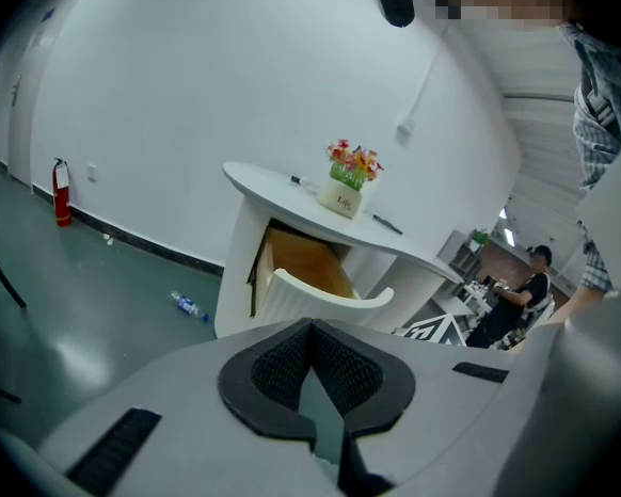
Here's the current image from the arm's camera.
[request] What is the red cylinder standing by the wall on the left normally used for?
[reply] It is a fire extinguisher, used for putting out small fires.
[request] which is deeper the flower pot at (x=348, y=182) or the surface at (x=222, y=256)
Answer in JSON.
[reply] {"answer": "surface at (x=222, y=256)"}
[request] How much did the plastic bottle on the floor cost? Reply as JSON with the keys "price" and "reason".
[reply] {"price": null, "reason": "I can't tell the price from the photo"}
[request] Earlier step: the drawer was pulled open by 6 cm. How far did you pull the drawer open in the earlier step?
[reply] 6 cm
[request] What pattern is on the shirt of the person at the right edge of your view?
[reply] A checked pattern
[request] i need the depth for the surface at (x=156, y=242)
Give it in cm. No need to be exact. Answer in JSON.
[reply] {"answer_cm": 76}
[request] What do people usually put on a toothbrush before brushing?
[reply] Toothpaste
